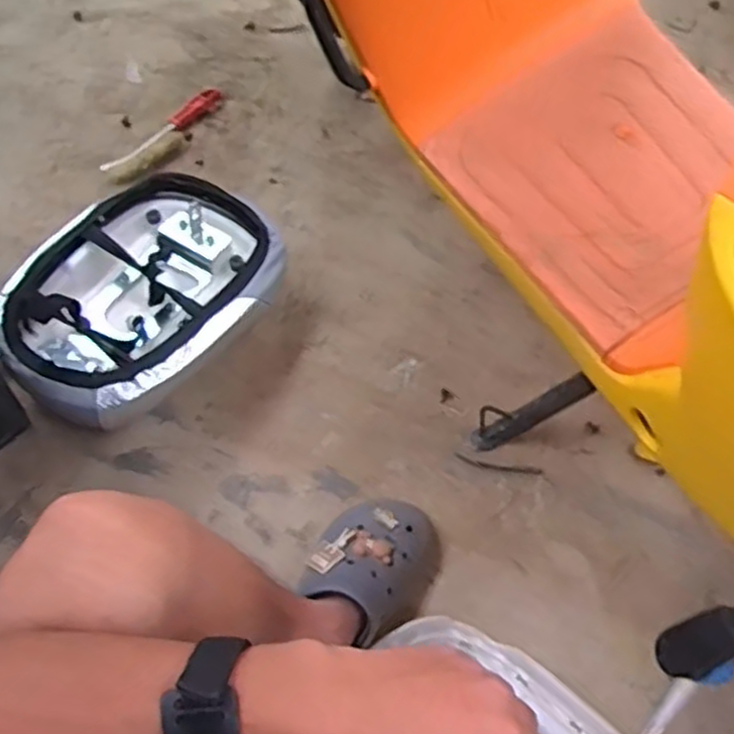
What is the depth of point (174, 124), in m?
1.156
